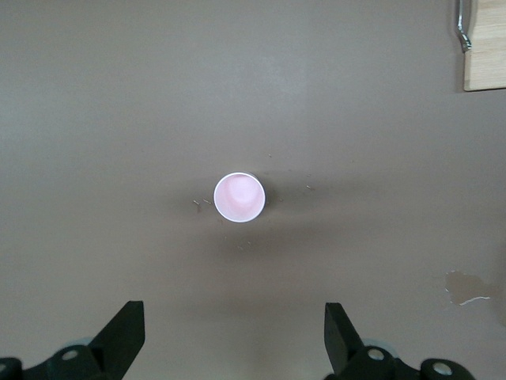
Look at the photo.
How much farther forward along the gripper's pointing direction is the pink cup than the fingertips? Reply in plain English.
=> That'd be 362 mm.
